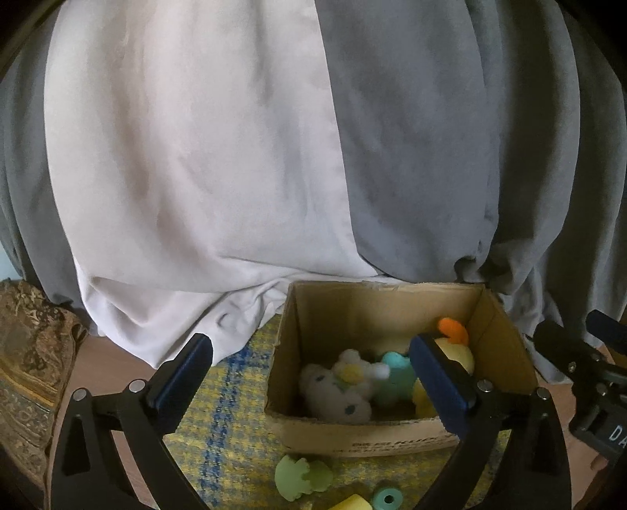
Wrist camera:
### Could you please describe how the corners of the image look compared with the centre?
Darker, with black at the edges.

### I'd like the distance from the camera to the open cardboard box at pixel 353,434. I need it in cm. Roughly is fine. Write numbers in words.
Fourteen centimetres

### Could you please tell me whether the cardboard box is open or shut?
The cardboard box is open at the top.

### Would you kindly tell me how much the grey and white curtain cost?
I can't tell what the curtain cost from a photo.

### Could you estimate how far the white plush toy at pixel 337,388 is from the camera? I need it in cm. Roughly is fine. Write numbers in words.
Twenty-three centimetres

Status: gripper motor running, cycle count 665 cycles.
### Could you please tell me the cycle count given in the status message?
665 cycles.

